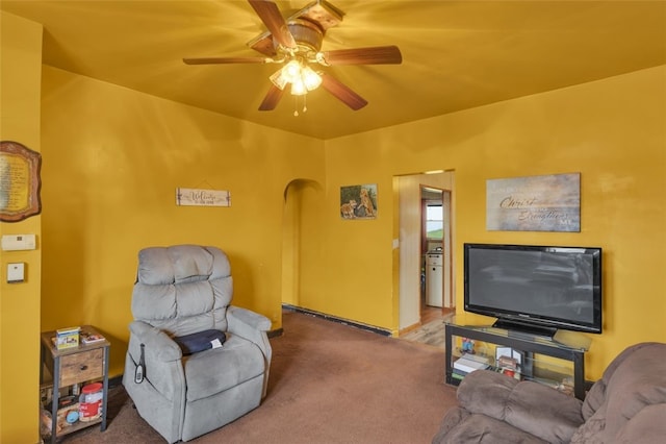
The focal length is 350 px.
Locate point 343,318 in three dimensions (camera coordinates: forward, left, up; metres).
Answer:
(4.86, -0.15, -1.33)

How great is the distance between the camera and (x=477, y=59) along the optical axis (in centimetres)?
256

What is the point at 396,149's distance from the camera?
429 centimetres

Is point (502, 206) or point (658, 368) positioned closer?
point (658, 368)

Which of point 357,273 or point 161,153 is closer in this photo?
point 161,153

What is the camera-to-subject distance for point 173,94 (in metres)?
3.27

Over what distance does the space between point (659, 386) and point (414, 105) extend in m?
2.99

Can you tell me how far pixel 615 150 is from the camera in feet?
9.39

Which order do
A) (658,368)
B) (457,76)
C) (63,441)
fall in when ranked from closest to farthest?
(658,368), (63,441), (457,76)

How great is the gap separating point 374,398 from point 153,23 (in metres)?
3.07

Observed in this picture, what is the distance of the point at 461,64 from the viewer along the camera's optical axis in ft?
8.59

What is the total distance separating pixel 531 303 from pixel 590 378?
798 mm

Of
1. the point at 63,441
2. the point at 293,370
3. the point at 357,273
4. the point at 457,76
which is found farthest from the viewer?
the point at 357,273

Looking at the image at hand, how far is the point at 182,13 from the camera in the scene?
6.53 ft

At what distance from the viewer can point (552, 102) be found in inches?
124

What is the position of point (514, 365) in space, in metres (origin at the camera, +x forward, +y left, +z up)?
(2.99, -1.55, -1.22)

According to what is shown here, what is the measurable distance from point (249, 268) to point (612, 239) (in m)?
3.52

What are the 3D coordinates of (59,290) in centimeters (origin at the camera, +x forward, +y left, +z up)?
(275, 215, -54)

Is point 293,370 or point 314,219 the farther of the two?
point 314,219

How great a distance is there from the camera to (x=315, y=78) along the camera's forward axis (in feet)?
6.80

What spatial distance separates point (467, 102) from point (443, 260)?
310cm

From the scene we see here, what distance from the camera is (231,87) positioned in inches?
120

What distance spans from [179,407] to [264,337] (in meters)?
0.74
